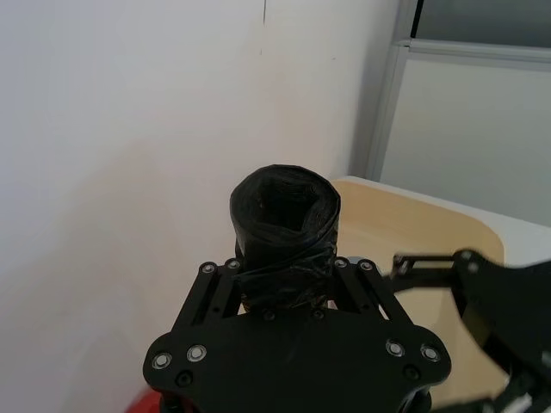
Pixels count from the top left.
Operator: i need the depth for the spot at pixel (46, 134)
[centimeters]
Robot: 14.9 cm
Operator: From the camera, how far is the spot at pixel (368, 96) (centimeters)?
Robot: 76.5 cm
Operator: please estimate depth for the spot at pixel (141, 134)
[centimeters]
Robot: 19.9 cm
